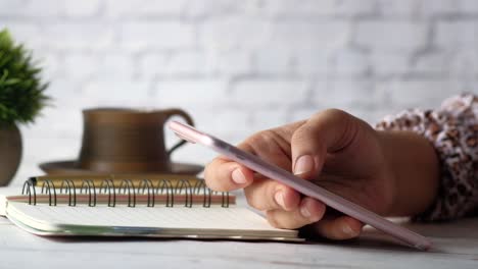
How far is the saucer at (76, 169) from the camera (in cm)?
110.7
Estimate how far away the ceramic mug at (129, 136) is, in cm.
108.2
